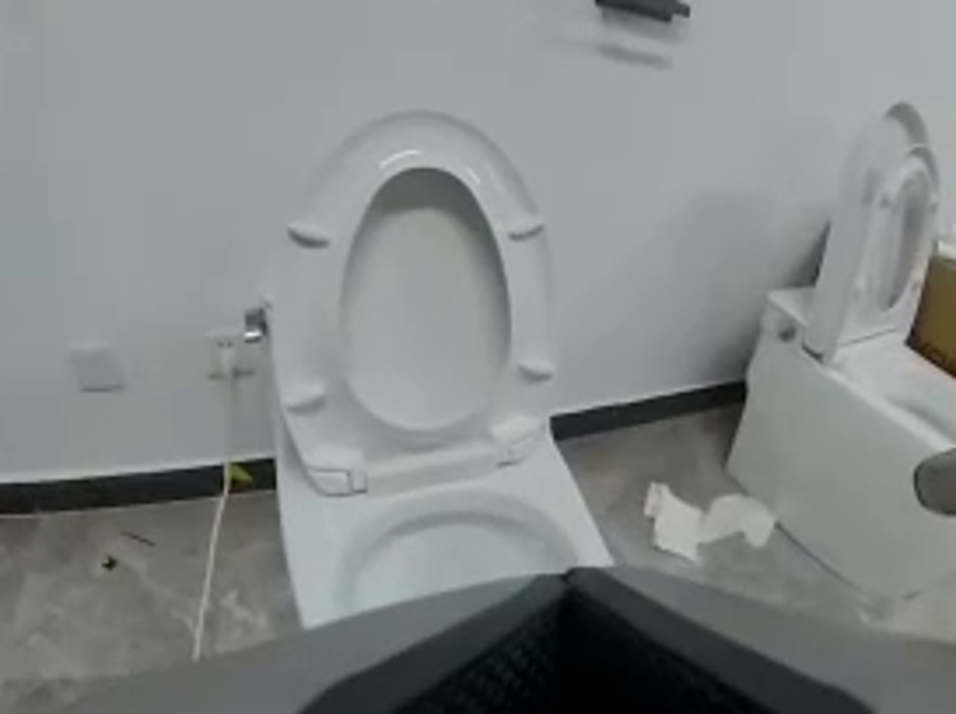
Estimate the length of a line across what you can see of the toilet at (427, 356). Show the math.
Real span ≈ 34.2 cm
Edge pixels: (273, 386), (552, 332)
Span in pixels = sqrt((552 - 273)^2 + (386 - 332)^2) = 284 px
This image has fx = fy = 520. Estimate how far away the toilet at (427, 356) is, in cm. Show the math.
Distance = focal length * real span / span in pixels = 520 * 34.2 / 284 = 62.6 cm
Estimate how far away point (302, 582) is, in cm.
49.5
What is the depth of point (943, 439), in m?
0.81
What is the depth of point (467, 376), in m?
0.67
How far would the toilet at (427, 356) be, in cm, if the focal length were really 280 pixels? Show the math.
Distance = focal length * real span / span in pixels = 280 * 34.2 / 284 = 33.7 cm
